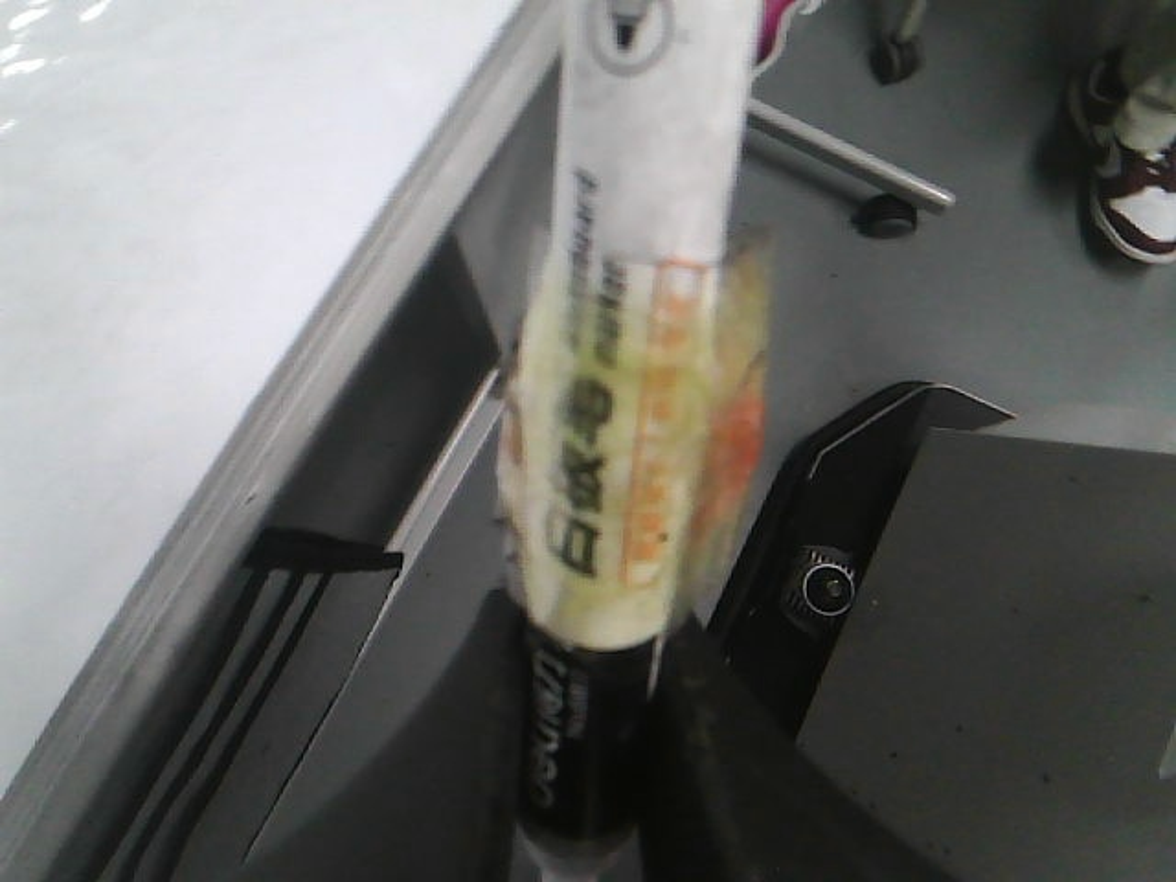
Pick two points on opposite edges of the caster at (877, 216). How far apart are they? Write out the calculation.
Real size ≈ 7.1 cm
Endpoints: (853, 216), (915, 216)
Size in the image = 915 - 853 = 62 px
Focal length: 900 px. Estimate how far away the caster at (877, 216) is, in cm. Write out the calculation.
Distance = focal length · real size / size in the image = 900 · 7.1 / 62 = 103.1 cm
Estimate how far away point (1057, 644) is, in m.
0.579
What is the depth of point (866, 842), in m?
0.067
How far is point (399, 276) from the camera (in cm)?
24.6
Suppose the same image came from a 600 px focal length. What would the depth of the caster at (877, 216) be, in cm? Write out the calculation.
Distance = focal length · real size / size in the image = 600 · 7.1 / 62 = 68.7 cm
